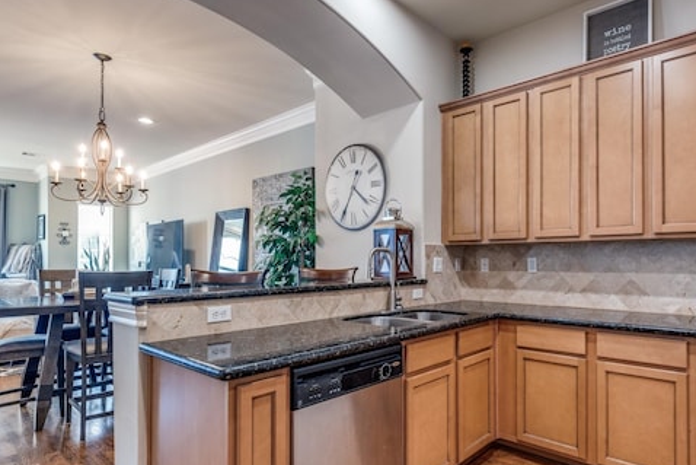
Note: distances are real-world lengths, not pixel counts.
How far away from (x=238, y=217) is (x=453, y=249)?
3431 millimetres

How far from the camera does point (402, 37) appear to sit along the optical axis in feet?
10.1

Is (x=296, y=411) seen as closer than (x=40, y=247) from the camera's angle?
Yes

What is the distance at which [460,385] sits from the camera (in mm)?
2337

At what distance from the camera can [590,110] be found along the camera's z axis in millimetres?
2560

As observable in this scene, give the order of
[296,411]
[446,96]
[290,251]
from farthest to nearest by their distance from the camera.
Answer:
[290,251]
[446,96]
[296,411]

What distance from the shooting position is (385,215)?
130 inches

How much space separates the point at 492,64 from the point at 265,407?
10.3ft

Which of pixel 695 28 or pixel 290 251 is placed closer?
pixel 695 28

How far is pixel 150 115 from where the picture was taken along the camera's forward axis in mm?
5517

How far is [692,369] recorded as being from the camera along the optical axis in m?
1.90

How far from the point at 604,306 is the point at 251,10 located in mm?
2916

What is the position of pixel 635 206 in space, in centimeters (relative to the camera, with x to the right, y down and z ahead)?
(169, -16, 236)

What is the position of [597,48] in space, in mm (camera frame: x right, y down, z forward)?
(1675, -1227, 2768)

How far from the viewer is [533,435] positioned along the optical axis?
247 cm

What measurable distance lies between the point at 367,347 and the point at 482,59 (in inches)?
109

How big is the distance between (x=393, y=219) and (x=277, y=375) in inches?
70.3

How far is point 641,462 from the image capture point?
2.04 metres

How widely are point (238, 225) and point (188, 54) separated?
2.48 meters

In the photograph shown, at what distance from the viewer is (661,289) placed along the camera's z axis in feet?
8.19

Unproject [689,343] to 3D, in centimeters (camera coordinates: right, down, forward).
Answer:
(169, 55, 192)

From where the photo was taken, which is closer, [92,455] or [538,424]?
[538,424]

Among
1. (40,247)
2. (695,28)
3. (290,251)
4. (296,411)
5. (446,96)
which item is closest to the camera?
(296,411)
